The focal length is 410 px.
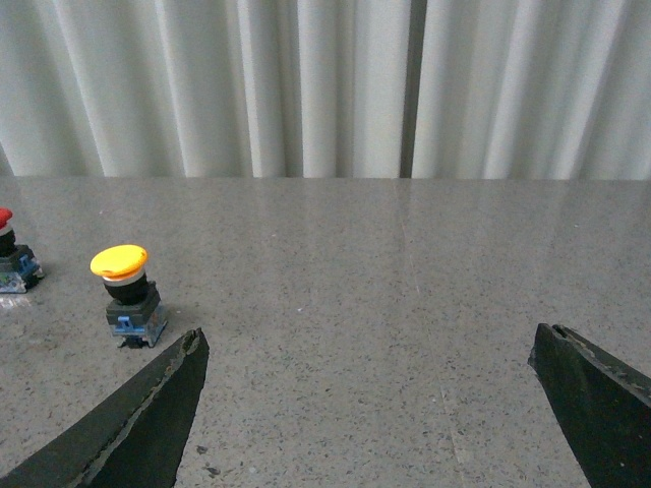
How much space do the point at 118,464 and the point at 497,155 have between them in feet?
2.295

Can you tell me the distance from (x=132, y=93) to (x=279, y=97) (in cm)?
24.0

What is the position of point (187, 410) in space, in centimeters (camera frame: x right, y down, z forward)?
(-3.0, 3.5, 8.8)

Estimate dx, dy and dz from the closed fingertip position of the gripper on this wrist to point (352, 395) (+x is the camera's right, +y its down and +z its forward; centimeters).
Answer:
(1.1, 8.2, 18.5)

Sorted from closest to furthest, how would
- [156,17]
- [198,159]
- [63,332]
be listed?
[63,332]
[156,17]
[198,159]

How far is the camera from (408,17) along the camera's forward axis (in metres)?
0.558

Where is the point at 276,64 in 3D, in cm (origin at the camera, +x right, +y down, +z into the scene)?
(-7.6, -28.1, 61.4)

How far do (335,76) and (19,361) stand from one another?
0.530 meters

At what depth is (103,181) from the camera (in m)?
0.656

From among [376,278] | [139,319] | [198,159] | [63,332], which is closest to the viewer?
[139,319]

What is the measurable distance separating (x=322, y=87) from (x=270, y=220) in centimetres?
23.4

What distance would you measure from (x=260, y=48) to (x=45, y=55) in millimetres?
353

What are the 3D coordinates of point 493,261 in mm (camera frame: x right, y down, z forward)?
(182, 14, 439)

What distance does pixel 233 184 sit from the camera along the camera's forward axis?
0.639 meters

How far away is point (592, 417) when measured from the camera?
8.1cm

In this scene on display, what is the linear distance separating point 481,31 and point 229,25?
373 millimetres

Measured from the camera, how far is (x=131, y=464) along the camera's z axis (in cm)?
6.8

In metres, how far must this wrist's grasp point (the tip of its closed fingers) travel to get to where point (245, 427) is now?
0.198

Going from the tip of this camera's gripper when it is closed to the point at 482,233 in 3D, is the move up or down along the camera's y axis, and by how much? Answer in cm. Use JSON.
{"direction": "up", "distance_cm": 4.2}

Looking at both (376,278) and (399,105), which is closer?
(376,278)

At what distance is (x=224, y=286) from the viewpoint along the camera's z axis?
401mm

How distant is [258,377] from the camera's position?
30.0cm

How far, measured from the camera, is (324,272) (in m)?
0.420

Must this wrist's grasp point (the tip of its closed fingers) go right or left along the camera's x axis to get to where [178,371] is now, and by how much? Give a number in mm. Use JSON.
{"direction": "left", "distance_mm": 38}

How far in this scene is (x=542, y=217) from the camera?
538 millimetres
